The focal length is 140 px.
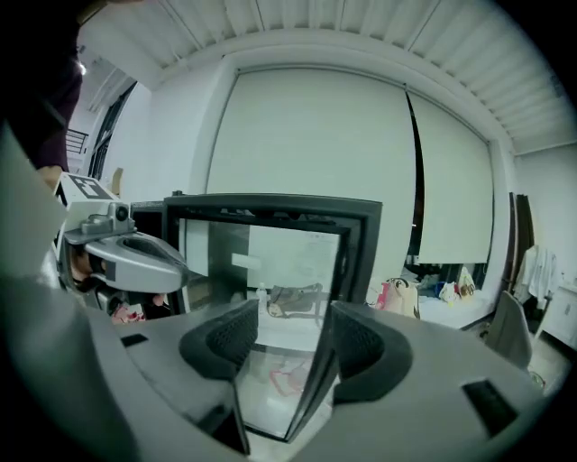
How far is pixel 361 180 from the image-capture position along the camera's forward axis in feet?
3.035

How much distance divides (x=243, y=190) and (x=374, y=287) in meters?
1.168

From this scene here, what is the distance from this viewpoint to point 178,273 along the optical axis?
91mm

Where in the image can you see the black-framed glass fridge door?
(270, 209)

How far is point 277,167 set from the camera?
0.946 metres

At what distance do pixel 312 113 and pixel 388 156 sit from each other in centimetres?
70.6

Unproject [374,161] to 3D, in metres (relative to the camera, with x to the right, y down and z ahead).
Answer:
(0.656, -0.547, 0.902)

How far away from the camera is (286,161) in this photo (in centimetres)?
94.0

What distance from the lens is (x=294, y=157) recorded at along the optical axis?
3.065 feet

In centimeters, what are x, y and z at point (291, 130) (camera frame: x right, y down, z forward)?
(0.5, -77.4, 91.2)

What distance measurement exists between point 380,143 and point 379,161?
0.555 feet

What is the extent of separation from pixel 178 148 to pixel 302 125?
99.7 cm

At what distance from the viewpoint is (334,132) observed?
2.942 feet

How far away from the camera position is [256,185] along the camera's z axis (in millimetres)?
963

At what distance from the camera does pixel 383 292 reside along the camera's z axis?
810 mm
